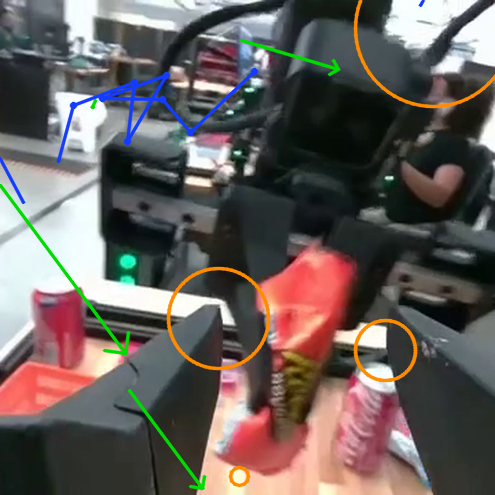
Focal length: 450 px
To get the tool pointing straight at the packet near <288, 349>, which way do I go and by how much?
Left 0.5 cm; down 1.5 cm.
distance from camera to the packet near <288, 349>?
12.7 cm.
